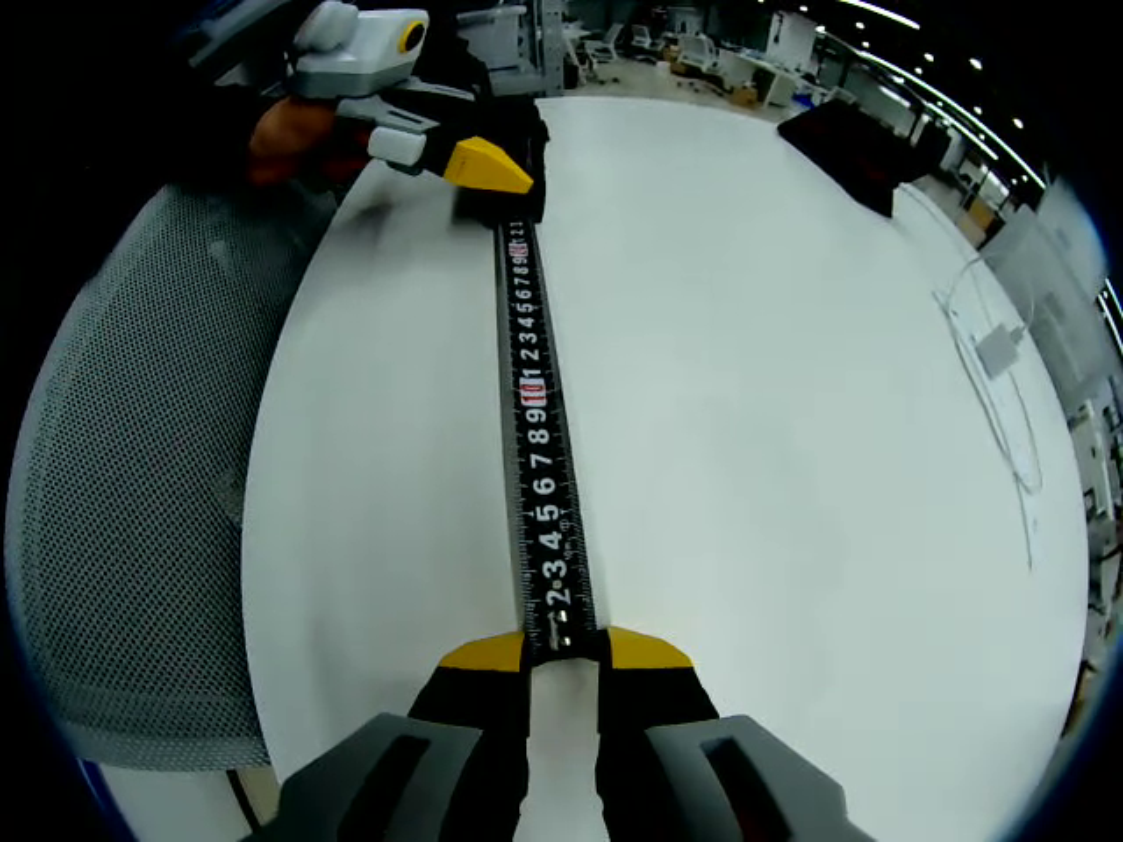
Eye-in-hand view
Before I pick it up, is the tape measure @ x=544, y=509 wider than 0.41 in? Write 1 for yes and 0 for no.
1

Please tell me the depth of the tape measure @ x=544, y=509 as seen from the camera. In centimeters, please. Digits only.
12.2

